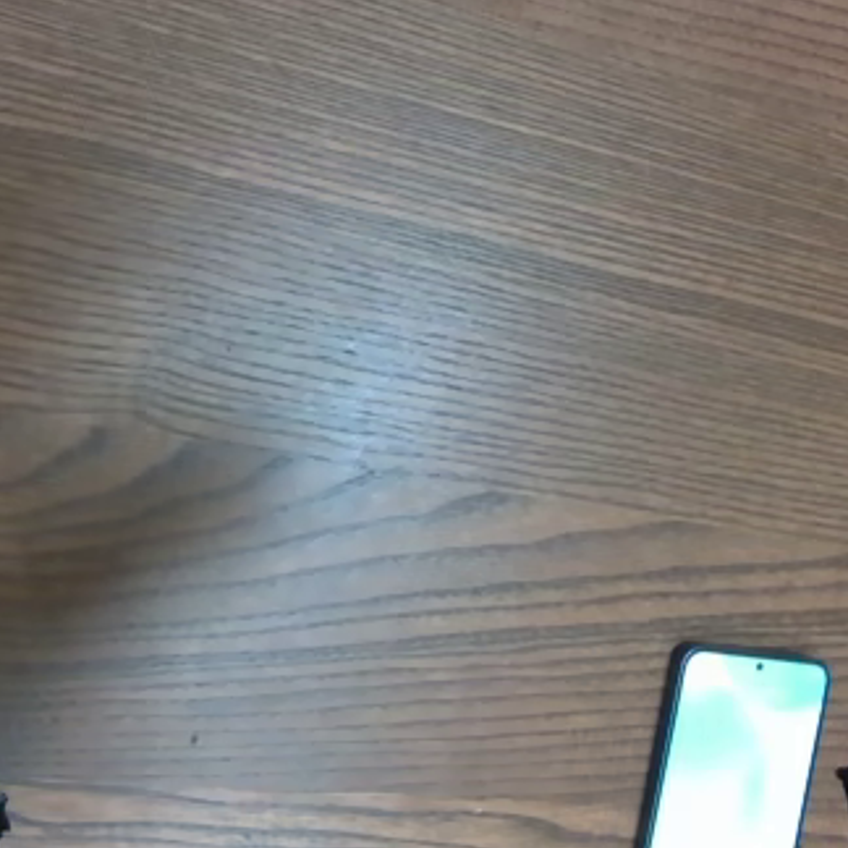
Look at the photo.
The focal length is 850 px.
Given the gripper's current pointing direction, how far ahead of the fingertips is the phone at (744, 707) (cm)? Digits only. 19.9
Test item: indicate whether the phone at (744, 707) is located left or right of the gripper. right
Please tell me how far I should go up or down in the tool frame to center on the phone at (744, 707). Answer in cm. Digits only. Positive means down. 18.1
